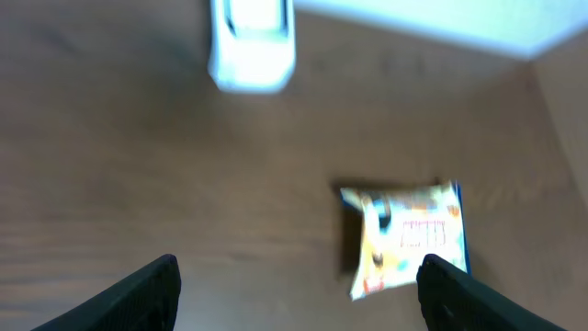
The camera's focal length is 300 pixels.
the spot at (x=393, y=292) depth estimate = 390 mm
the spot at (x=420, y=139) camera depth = 493 mm
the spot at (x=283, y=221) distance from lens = 346 mm
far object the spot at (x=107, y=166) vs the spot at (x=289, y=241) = the spot at (x=289, y=241)
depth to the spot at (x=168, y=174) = 301 mm
